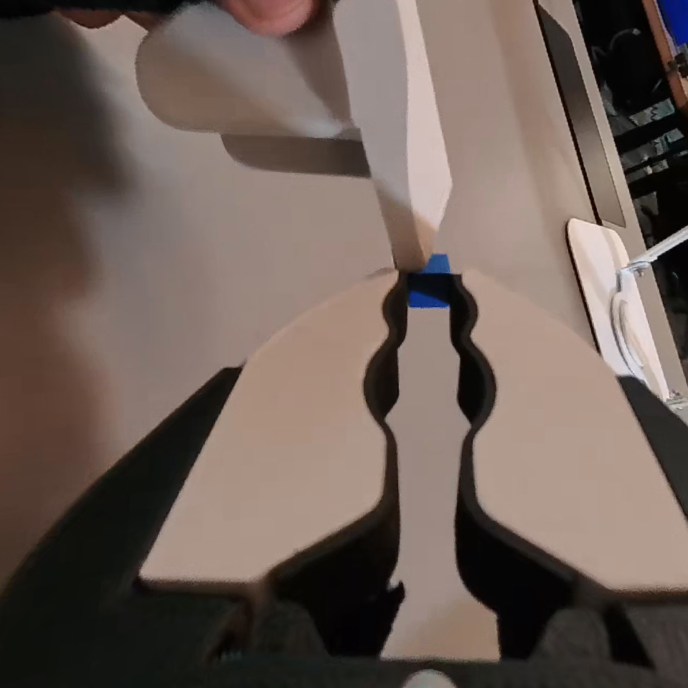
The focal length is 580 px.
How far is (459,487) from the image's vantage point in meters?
0.076

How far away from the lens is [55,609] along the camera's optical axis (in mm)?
68

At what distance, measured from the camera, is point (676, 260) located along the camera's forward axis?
82.76 inches

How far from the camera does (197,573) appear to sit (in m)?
0.070

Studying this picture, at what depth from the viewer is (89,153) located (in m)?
0.188

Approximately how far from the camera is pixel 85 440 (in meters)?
0.169

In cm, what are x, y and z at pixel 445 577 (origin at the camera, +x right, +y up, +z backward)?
(4.7, -10.2, -25.6)

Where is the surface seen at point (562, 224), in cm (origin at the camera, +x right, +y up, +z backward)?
(19.5, 10.6, -47.7)

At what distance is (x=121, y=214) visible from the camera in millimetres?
191

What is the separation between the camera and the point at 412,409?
269mm

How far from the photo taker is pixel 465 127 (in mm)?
383
